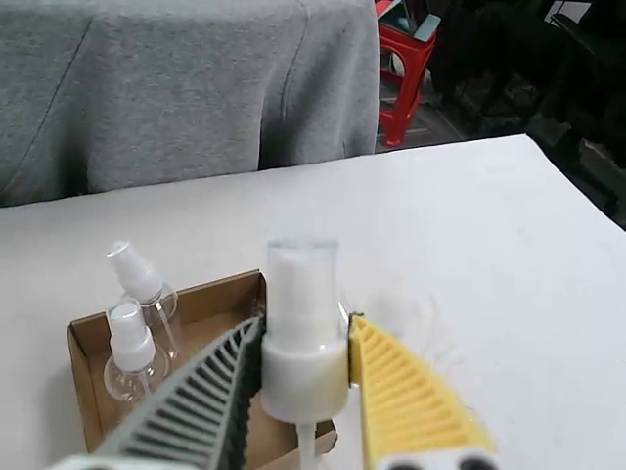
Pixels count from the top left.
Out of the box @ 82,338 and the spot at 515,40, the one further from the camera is the spot at 515,40.
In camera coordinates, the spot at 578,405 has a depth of 420 millimetres.
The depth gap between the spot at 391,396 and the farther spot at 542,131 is 1471 millimetres.
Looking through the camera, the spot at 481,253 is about 519 millimetres away.
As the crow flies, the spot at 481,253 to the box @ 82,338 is 419 millimetres.
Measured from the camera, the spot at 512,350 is 445 millimetres away.
